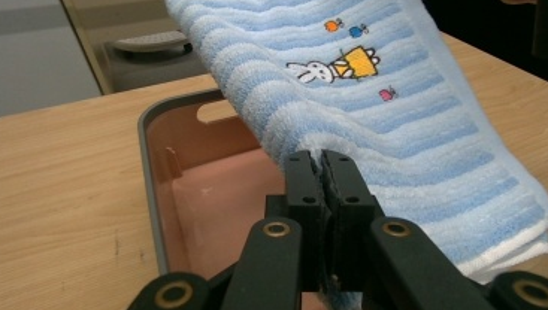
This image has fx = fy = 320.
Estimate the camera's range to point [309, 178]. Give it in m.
Around 0.092 m.
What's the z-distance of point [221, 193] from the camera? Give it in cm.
The depth is 33.5 cm.
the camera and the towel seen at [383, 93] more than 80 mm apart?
Yes
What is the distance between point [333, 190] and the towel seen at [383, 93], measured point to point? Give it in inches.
4.4 in or so.
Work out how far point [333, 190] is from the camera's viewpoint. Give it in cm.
It's 8.7 cm away.
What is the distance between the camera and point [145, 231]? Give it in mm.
Point [145, 231] sits about 305 mm away.
